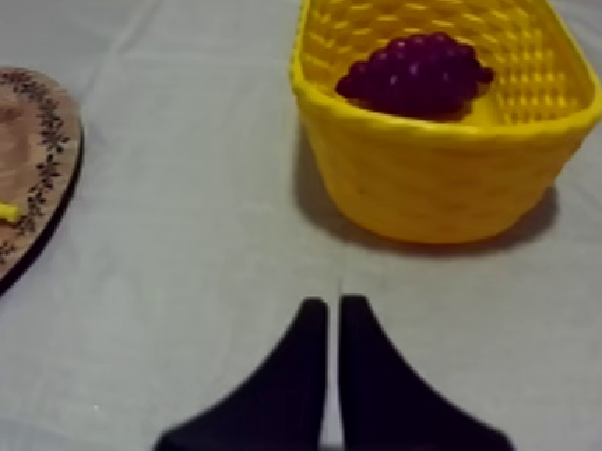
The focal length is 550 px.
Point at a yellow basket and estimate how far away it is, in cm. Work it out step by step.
Position in the image: (435, 182)
Endpoints: (290, 72), (589, 128)
Size in the image = √((589 − 290)² + (128 − 72)²) = 304 px
Physical size ≈ 15.6 cm
Depth = focal length × physical size / size in the image = 550 × 15.6 / 304 = 28.2 cm
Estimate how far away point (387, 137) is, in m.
0.25
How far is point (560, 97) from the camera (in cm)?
33.6
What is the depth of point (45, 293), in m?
0.28
